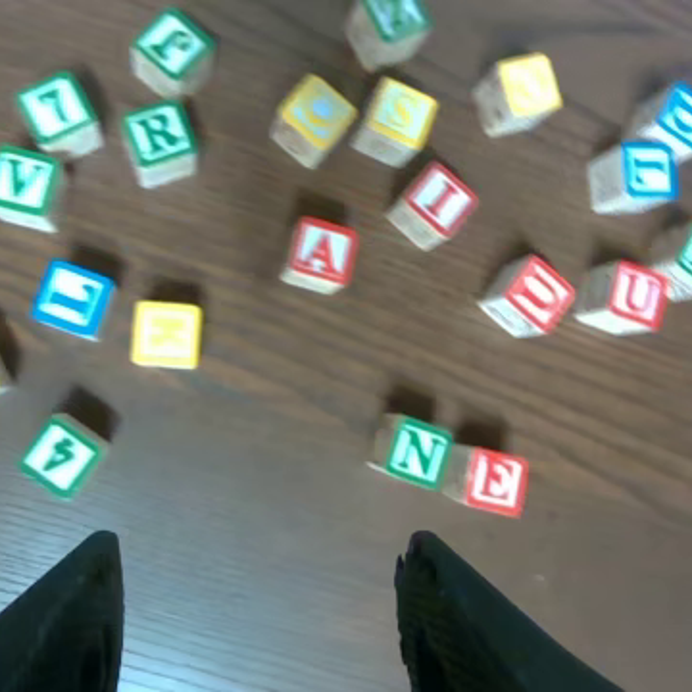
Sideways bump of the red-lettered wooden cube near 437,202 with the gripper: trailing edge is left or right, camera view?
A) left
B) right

A

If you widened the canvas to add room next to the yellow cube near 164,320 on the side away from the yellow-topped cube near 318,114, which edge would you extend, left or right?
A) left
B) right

A

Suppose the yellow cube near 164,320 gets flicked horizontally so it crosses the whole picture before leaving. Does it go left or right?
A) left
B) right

B

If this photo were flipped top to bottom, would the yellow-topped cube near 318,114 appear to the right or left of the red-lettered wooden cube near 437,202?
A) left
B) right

A

